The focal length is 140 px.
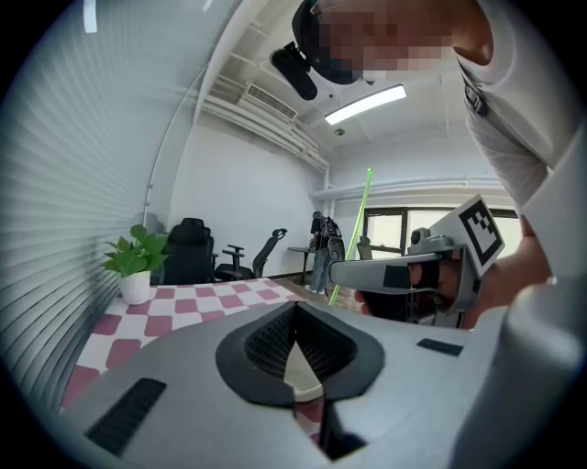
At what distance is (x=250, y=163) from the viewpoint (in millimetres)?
2219

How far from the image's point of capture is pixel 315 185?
3318 mm

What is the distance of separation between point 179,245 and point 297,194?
2.436 m

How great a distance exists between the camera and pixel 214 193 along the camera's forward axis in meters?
1.855

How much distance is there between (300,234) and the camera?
3132mm

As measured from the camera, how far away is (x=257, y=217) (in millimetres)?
2406

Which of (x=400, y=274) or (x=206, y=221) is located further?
(x=206, y=221)

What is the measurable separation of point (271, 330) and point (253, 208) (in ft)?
7.983

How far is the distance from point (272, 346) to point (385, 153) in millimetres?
3463

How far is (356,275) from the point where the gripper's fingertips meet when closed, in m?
0.053

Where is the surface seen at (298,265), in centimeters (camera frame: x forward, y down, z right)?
(314.6, 77.2, 4.7)

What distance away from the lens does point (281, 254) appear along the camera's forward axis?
2.807 m

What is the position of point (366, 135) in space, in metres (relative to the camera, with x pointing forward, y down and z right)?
(2.453, -2.118, 1.520)

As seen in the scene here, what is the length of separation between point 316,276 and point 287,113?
2799mm

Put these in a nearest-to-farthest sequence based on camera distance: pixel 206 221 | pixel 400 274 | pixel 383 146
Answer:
pixel 400 274
pixel 206 221
pixel 383 146

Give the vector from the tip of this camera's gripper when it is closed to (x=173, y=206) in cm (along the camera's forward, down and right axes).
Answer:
(134.0, -39.0, -162.2)

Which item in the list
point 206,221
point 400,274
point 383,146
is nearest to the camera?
point 400,274

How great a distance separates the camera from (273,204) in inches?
102.88

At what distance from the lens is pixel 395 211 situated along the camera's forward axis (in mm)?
2579

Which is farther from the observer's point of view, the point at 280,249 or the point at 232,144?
the point at 280,249

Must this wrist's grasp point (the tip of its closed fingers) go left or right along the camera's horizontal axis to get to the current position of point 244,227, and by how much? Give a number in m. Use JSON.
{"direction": "left", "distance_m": 0.890}

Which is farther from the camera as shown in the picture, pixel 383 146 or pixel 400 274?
pixel 383 146

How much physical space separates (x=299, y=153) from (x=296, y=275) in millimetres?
2709

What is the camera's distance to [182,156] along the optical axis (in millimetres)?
1439

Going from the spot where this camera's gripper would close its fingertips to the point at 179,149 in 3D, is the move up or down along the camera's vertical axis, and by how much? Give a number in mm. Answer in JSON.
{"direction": "up", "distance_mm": 1037}

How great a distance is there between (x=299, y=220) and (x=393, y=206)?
2.089 meters

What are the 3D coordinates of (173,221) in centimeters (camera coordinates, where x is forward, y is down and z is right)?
(146.8, -14.3, -162.0)
